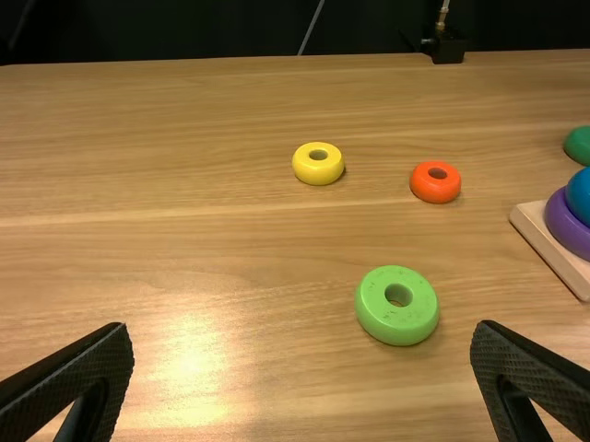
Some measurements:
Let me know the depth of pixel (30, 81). Roughly 50 centimetres from the viewpoint.
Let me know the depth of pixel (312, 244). Roughly 28 centimetres from the viewpoint.
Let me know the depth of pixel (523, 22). Roughly 57 centimetres from the viewpoint.
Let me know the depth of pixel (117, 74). Roughly 52 centimetres from the viewpoint.
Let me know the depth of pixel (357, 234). Roughly 29 centimetres from the viewpoint.
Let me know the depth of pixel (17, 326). Roughly 23 centimetres from the viewpoint.
